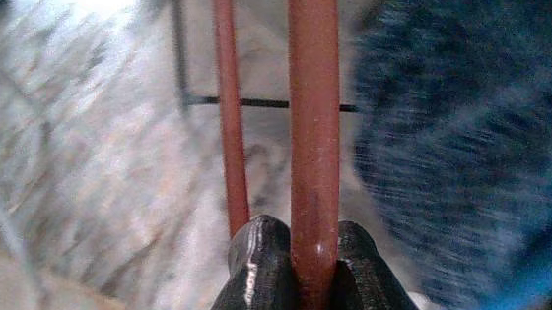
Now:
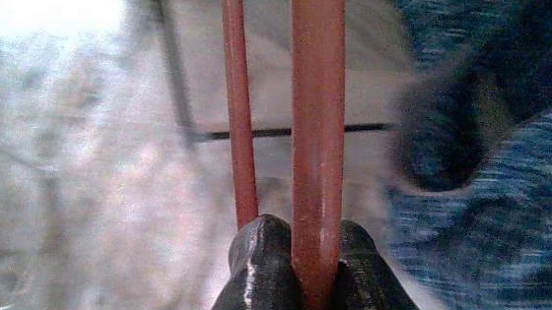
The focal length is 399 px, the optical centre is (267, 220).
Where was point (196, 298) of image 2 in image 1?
[173, 242]
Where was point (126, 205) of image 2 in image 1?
[116, 153]
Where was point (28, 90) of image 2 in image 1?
[34, 43]
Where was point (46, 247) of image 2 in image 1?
[32, 182]
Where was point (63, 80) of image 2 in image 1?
[69, 39]
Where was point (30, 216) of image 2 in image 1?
[21, 153]
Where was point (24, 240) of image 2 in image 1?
[12, 175]
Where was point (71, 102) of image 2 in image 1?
[74, 59]
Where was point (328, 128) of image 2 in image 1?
moved
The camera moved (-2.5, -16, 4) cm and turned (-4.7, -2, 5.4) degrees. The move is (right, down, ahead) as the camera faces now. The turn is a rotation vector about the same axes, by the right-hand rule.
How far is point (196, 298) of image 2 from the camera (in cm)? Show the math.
Match in image 1: (173, 242)
Lens distortion: small
Without the rotation = (173, 242) rotated by (4.7, 2, -5.4) degrees = (189, 217)
Shift in y = 217 - 298 = -81 px
Pixels from centre = 217 - 220 = -3 px
Depth = (focal length · move down - pixels from centre · move ahead) / shift = (399 · (-16) - (-3) · 4) / (-81) = (-6384 - (-12)) / (-81) = -6372 / (-81) = 78.7 cm
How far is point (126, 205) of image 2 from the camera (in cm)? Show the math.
Match in image 1: (116, 153)
Lens distortion: small
Without the rotation = (116, 153) rotated by (4.7, 2, -5.4) degrees = (122, 134)
Shift in y = 134 - 205 = -71 px
Pixels from centre = 134 - 220 = -86 px
Depth = (focal length · move down - pixels from centre · move ahead) / shift = (399 · (-16) - (-86) · 4) / (-71) = (-6384 - (-344)) / (-71) = -6040 / (-71) = 85.1 cm
